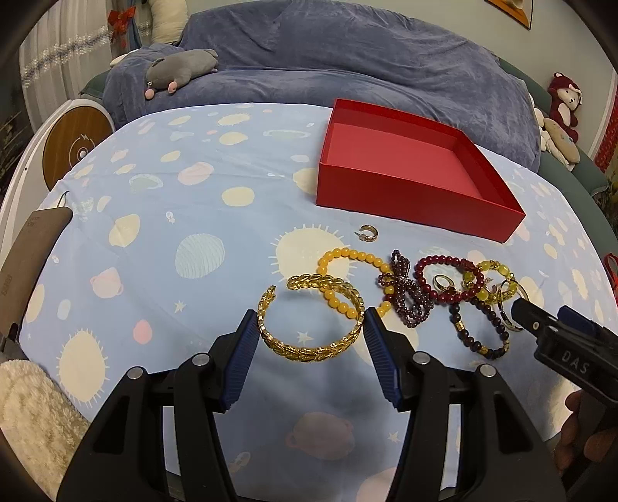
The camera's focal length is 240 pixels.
Find the depth of the spot at pixel (235, 168). A rough figure will do.
=> From where the picture was taken, the spot at pixel (235, 168) is about 27 cm away.
I need to know: is the spot at pixel (232, 65) nearer the camera than the spot at pixel (494, 350) is? Return a boolean.
=> false
From where this photo was taken, how far away is the spot at pixel (290, 317)? A rough figure will do.
=> The camera sees the spot at pixel (290, 317) at a depth of 16 cm.
how far past the spot at pixel (487, 312) is the spot at pixel (482, 169), depth-wise
A rough figure will do.
=> The spot at pixel (482, 169) is farther from the camera than the spot at pixel (487, 312) by 11 cm.
In this image, is the spot at pixel (461, 316) over 10 cm away from the camera? Return a boolean.
=> true
Distance of the spot at pixel (232, 65) relative to the spot at pixel (290, 317)? A rough figure will do.
=> Straight-line distance, the spot at pixel (290, 317) to the spot at pixel (232, 65): 147 cm.
